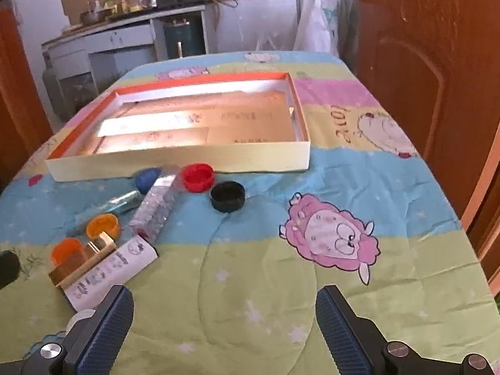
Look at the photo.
Does the black cap seen at column 228, row 195 have a width larger than 5 centimetres?
(A) No (B) Yes
(A) No
Seen from the camera, does the black cap seen at column 228, row 195 have to move closer or farther to get over to the cartoon-print cloth seen at column 225, row 374?
(A) farther (B) closer
(B) closer
For moving the cartoon-print cloth seen at column 225, row 374 to the black cap seen at column 228, row 195, state the direction in the image: up or down.
(A) down (B) up
(B) up
